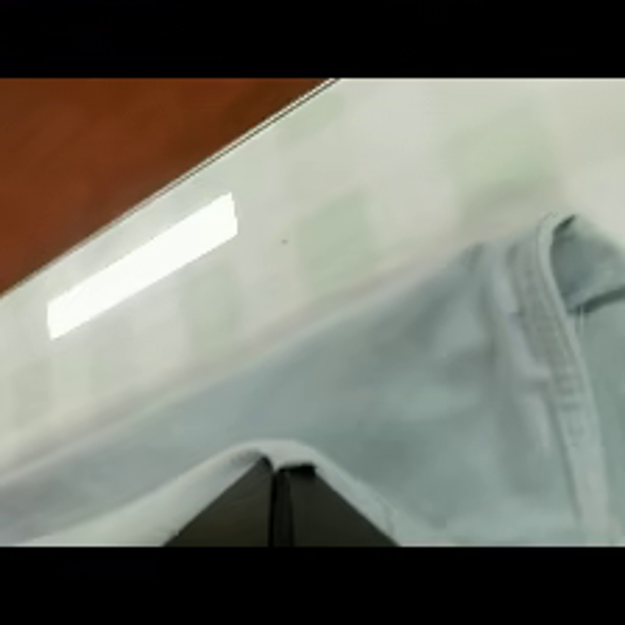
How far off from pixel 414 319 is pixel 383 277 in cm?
2.7

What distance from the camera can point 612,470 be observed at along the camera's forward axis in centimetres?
22.7

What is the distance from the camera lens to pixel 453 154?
285 mm

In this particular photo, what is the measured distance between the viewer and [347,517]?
145 millimetres

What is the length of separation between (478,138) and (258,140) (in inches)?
5.01

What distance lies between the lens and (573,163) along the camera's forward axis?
253mm

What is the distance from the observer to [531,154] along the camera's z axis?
0.264 meters

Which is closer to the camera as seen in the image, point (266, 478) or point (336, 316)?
point (266, 478)

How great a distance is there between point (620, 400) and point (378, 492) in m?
0.102

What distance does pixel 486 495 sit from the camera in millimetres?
252

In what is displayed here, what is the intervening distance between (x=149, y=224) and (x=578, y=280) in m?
0.256

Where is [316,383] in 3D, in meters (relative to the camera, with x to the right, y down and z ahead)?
(0.022, 0.018, 0.310)

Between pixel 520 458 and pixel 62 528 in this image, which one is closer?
pixel 520 458

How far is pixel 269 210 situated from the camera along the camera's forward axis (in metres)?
0.345

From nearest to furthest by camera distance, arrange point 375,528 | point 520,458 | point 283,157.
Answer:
point 375,528 → point 520,458 → point 283,157

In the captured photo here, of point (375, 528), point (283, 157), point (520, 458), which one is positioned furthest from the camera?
point (283, 157)

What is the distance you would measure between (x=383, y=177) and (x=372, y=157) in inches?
0.51

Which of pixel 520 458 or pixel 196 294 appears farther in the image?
pixel 196 294

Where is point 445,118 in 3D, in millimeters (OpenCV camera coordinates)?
(79, -104, 290)

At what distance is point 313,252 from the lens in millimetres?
323

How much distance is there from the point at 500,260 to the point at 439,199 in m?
0.044

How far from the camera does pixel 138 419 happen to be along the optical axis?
0.380m

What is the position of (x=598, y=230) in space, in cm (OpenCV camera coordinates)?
(12.2, -4.4, 24.0)
